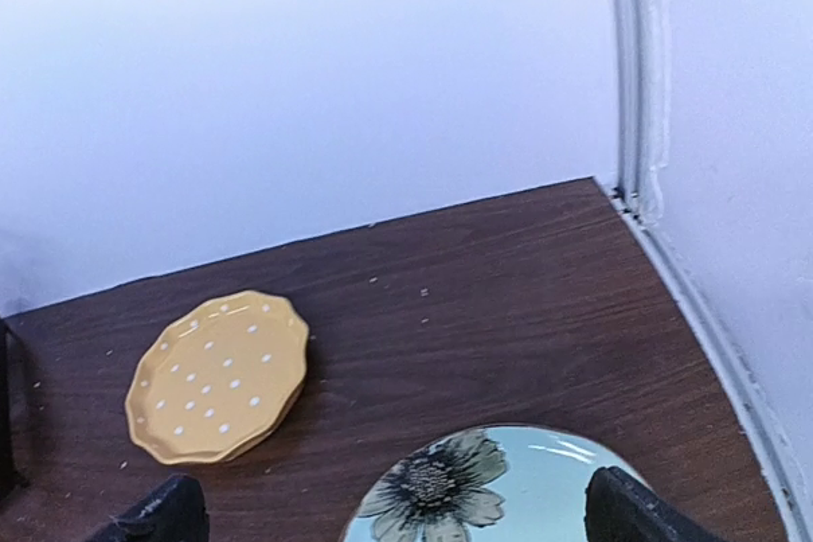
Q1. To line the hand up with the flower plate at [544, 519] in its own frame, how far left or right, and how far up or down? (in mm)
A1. Right: 94 mm / down: 153 mm

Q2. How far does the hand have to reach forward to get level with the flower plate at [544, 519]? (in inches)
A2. 3.6 in

